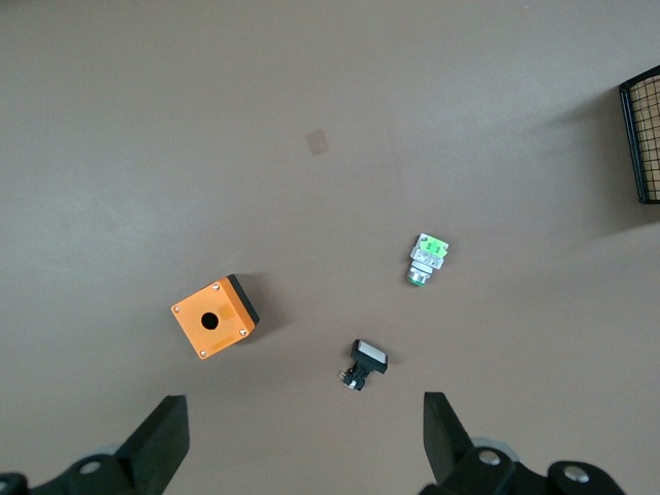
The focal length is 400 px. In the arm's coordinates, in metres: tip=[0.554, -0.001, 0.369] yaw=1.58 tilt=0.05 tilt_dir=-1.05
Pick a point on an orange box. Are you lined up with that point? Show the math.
Orange box: at (217, 317)
Where the gripper would land: (338, 266)
Gap right in the image ~ -0.151 m
Gap up in the image ~ -0.055 m
Image right, in the arm's axes = (cos(yaw), sin(yaw)) = (cos(1.58), sin(1.58)) = (-0.009, 1.000)
Image up, in the arm's axes = (-sin(yaw), cos(yaw)) = (-1.000, -0.009)
Move = gap right * image right + gap up * image up = -0.151 * (-0.009, 1.000) + (-0.055) * (-1.000, -0.009) = (0.056, -0.151) m
Target = tip + move = (0.554, -0.001) + (0.056, -0.151) = (0.610, -0.152) m
Length of the move = sqrt(0.056**2 + (-0.151)**2) = 0.161 m
Lined up (within 0.02 m)? 0.161 >= 0.02, so no
